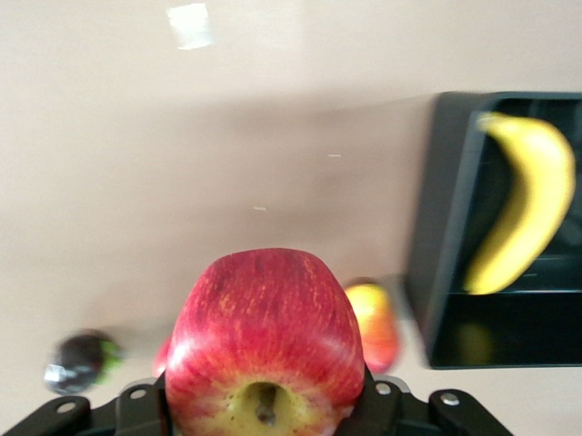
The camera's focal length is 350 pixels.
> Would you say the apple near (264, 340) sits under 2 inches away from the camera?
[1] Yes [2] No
[2]
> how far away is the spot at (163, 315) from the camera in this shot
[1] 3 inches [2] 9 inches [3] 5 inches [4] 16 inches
[4]
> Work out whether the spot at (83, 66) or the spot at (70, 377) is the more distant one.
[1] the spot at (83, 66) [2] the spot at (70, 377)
[2]
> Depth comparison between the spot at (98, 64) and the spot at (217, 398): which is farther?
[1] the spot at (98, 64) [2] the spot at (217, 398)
[1]
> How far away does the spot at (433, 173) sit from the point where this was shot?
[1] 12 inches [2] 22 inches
[1]
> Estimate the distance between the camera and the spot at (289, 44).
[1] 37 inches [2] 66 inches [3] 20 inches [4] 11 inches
[4]
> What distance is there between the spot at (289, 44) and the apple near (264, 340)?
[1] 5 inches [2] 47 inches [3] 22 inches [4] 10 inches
[4]
